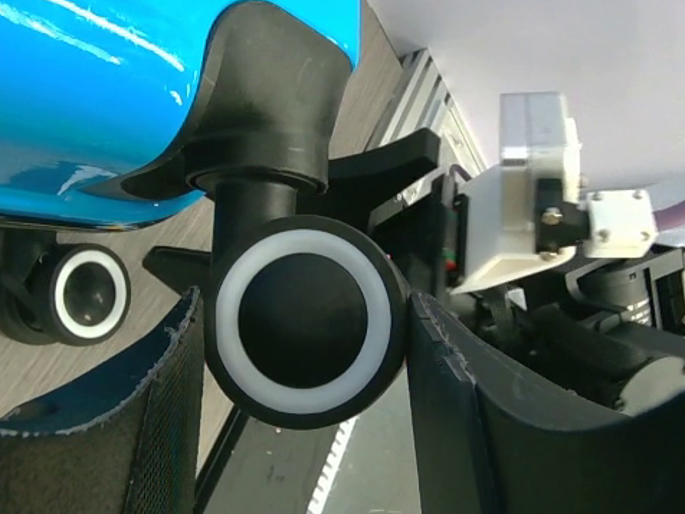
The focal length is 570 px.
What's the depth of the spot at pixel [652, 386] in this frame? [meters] That's 0.214 meters.
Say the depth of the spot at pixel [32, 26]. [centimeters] It's roughly 10.6 centimeters from the lens.
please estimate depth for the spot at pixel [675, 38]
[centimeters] Approximately 60.7 centimeters.
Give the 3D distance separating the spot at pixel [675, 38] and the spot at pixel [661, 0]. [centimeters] 5.0 centimeters or so.
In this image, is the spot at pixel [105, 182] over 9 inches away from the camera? no
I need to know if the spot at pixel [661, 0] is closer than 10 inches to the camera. no
